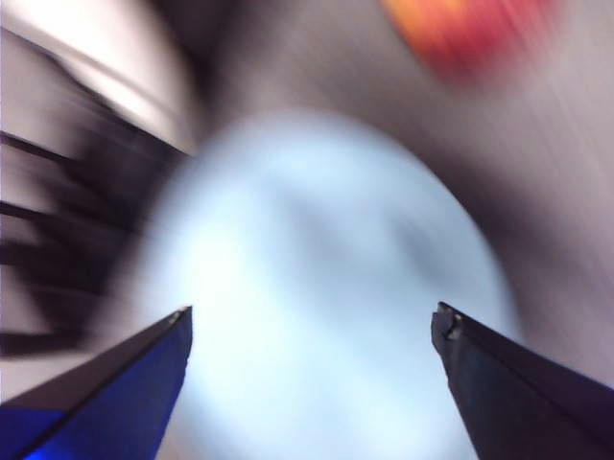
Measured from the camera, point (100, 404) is 2.4 inches away.
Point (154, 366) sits 3.4 inches from the camera.
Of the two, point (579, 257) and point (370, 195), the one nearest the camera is point (579, 257).
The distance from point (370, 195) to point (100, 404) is 7.0 inches.
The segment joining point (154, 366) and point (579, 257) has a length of 6.9 inches.
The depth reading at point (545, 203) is 7.6 inches.
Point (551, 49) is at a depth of 7.6 inches.
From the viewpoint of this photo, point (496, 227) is 7.9 inches away.
